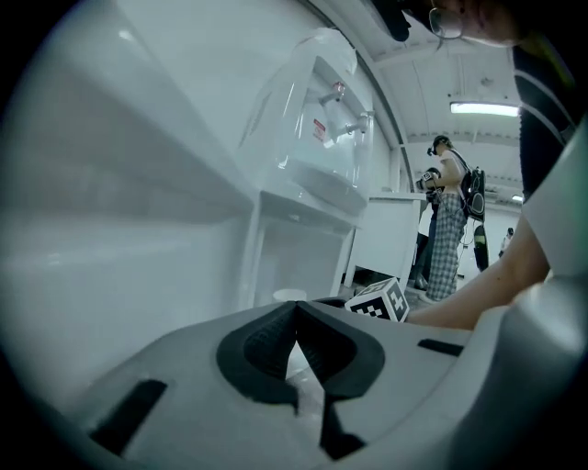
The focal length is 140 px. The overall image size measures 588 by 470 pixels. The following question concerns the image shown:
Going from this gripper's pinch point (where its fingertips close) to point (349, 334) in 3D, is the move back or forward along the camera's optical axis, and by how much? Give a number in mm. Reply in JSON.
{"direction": "back", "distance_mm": 51}

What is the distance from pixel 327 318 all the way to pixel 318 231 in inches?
8.80

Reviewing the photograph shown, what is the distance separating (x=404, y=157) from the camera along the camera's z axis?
8.782ft

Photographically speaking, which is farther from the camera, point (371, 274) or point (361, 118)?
point (371, 274)

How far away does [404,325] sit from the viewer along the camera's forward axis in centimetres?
5.9

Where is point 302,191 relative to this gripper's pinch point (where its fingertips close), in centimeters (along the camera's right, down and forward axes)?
(0.4, -11.4, 8.0)

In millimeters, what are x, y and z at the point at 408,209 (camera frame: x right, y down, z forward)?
(817, -176, 821)

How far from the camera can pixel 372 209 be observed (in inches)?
39.68

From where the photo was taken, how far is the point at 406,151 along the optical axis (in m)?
2.379

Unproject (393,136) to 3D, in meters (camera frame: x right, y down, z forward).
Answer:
(2.010, -1.983, 2.094)

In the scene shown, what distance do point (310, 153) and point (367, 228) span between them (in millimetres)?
979

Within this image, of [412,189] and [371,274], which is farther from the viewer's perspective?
[412,189]

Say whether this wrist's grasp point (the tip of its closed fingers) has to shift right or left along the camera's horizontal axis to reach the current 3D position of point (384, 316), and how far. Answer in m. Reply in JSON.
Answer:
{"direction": "right", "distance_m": 0.123}

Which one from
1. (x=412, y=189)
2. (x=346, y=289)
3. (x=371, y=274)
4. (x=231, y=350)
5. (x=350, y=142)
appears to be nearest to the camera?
(x=231, y=350)

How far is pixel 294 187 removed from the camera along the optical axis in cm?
18.1

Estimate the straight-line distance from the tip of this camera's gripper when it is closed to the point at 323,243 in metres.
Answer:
0.218

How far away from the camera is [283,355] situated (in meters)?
0.083

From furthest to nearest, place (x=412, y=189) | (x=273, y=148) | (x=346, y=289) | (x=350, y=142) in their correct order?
(x=412, y=189) > (x=346, y=289) > (x=350, y=142) > (x=273, y=148)

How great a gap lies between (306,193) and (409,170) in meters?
4.691

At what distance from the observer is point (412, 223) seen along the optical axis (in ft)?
2.616

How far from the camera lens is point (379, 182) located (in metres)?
1.882

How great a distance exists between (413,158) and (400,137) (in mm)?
963

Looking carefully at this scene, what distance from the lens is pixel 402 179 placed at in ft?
9.985

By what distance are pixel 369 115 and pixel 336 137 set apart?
191 mm

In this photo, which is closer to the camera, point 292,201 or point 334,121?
point 292,201

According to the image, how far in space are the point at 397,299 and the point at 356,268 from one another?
3.488ft

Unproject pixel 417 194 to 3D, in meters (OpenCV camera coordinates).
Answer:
(0.866, -0.282, 0.764)
